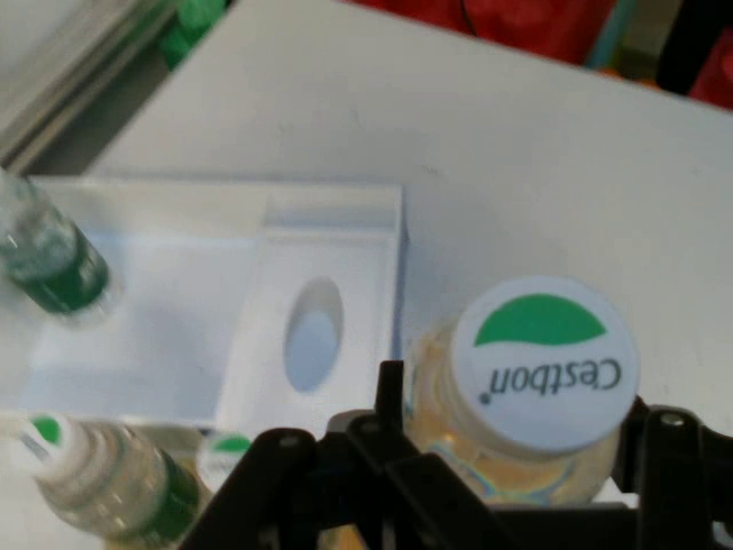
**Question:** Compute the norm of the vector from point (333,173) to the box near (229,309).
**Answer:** That's roughly 0.159 m.

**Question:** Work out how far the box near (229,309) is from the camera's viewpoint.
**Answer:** About 0.565 m from the camera.

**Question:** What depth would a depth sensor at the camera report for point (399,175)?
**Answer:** Somewhere near 0.620 m.

